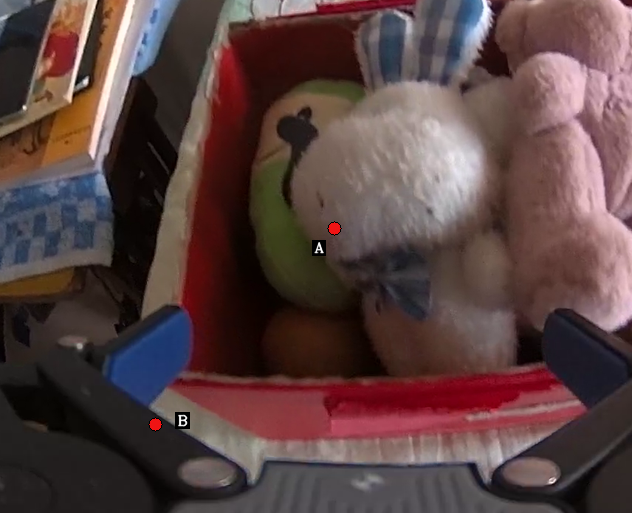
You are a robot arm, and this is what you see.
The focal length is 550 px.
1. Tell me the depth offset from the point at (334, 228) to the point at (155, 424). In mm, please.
-113
